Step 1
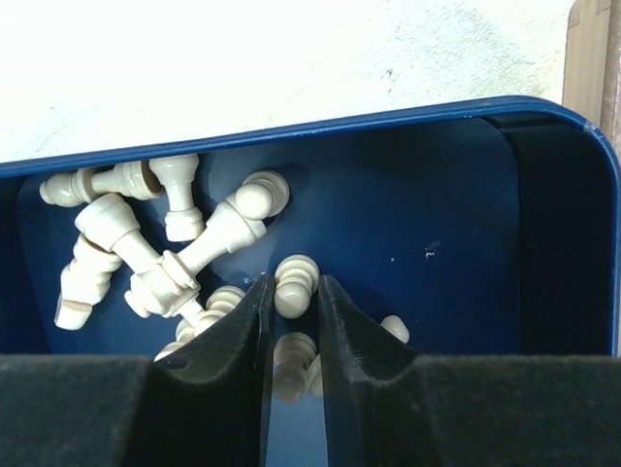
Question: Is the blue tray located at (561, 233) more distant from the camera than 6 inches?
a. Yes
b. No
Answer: b. No

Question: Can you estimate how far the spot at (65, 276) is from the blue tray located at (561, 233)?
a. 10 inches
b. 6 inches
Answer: b. 6 inches

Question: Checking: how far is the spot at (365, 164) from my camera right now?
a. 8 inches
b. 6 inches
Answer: b. 6 inches

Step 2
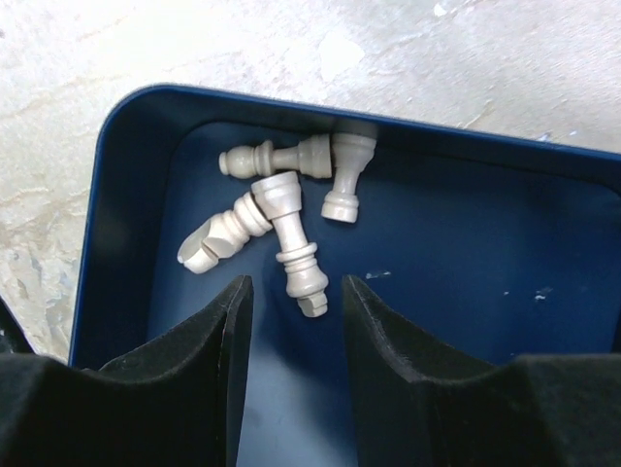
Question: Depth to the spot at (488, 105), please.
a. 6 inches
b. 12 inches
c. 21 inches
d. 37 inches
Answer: a. 6 inches

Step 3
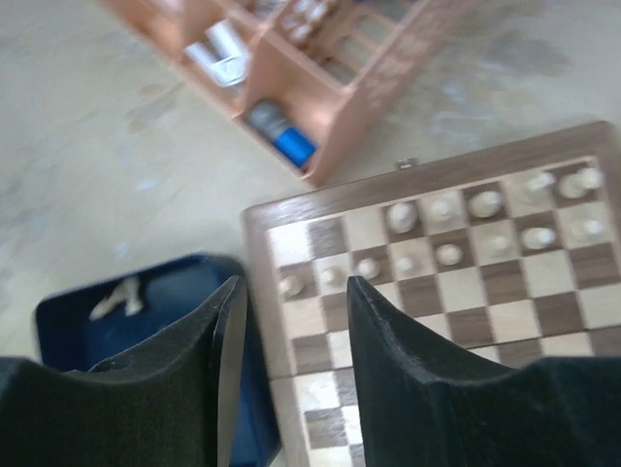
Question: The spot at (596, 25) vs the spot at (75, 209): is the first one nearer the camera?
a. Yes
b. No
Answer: a. Yes

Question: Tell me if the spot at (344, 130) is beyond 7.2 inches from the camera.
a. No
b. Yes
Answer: b. Yes

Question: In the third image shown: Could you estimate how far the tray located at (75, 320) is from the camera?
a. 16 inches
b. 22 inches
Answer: a. 16 inches

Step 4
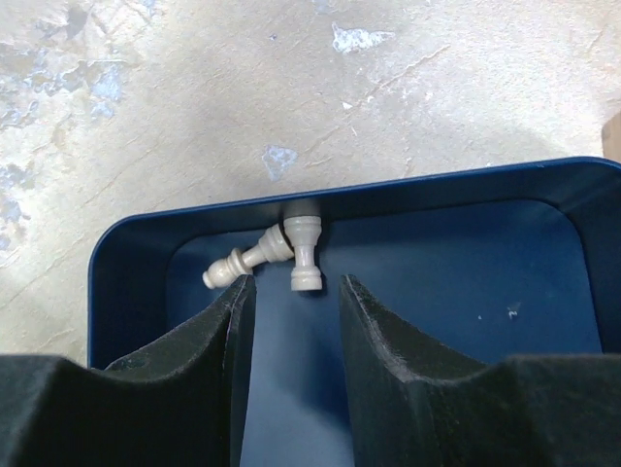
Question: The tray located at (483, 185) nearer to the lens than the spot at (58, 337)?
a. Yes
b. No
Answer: a. Yes

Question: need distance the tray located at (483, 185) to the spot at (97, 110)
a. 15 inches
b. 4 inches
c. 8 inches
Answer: c. 8 inches

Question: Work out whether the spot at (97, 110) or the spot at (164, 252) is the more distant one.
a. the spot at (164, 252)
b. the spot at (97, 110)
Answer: b. the spot at (97, 110)

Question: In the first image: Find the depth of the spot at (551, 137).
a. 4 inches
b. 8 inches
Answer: a. 4 inches

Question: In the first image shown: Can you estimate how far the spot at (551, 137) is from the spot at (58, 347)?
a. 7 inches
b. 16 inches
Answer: a. 7 inches

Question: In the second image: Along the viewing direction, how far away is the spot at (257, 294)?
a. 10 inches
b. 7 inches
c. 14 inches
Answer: b. 7 inches

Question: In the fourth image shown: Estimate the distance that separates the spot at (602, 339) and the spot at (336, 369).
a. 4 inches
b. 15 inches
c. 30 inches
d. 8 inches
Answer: a. 4 inches

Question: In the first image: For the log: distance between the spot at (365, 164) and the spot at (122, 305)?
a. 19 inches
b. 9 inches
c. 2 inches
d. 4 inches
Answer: d. 4 inches

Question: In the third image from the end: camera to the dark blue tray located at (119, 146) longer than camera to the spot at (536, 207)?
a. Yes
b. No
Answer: b. No

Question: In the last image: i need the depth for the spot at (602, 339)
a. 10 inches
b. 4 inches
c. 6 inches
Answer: c. 6 inches

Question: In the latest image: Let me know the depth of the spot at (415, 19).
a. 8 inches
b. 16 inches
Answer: a. 8 inches

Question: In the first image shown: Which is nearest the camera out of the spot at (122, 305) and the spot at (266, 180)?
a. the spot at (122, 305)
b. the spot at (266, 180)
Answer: b. the spot at (266, 180)

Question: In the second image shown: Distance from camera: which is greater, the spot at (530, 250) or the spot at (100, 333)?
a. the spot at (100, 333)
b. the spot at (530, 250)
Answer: b. the spot at (530, 250)

